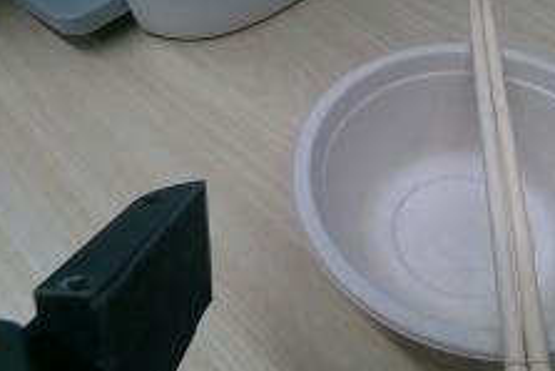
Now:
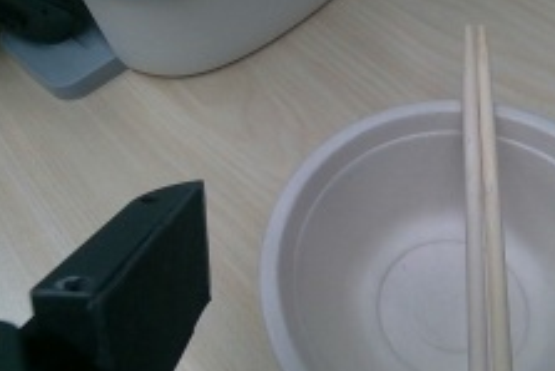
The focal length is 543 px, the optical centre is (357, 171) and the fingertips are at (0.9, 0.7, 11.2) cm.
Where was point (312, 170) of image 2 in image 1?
[330, 103]
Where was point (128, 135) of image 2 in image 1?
[146, 89]
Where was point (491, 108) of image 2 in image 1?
[498, 51]
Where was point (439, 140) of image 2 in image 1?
[449, 80]
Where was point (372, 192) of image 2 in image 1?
[388, 127]
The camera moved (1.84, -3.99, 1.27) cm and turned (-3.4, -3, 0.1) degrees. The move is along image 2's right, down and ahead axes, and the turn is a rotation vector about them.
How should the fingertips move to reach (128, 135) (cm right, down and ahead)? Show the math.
Same point in image 1: (146, 89)
Lens distortion: small
Without the rotation = (146, 89) rotated by (3.4, 3, -0.1) degrees = (176, 58)
Parallax in y = 58 - 135 = -77 px
Pixels from centre = 58 - 171 = -113 px
Depth = (focal length * move down - pixels from centre * move ahead) / parallax = (543 * (-3.99) - (-113) * 1.27) / (-77) = (-2166.57 - (-143.51)) / (-77) = -2023.06 / (-77) = 26.3 cm
Right of the camera = (x - centre x) * depth / focal length = (128 - 357) * 26.3 / 543 = -11.1 cm
Down from the camera = (y - centre y) * depth / focal length = (135 - 171) * 26.3 / 543 = -1.7 cm
Offset = (right, down, depth) - fingertips = (-11.1, -1.7, 26.3) - (0.9, 0.7, 11.2) = (-12.0, -2.4, 15.1) cm
Between the fingers? no
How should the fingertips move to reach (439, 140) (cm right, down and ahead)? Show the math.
Same point in image 1: (449, 80)
Lens distortion: small
Without the rotation = (449, 80) rotated by (3.4, 3, -0.1) degrees = (480, 45)
Parallax in y = 45 - 140 = -95 px
Pixels from centre = 45 - 171 = -126 px
Depth = (focal length * move down - pixels from centre * move ahead) / parallax = (543 * (-3.99) - (-126) * 1.27) / (-95) = (-2166.57 - (-160.02)) / (-95) = -2006.55 / (-95) = 21.1 cm
Right of the camera = (x - centre x) * depth / focal length = (439 - 357) * 21.1 / 543 = 3.2 cm
Down from the camera = (y - centre y) * depth / focal length = (140 - 171) * 21.1 / 543 = -1.2 cm
Offset = (right, down, depth) - fingertips = (3.2, -1.2, 21.1) - (0.9, 0.7, 11.2) = (2.3, -1.9, 9.9) cm
Between the fingers? no
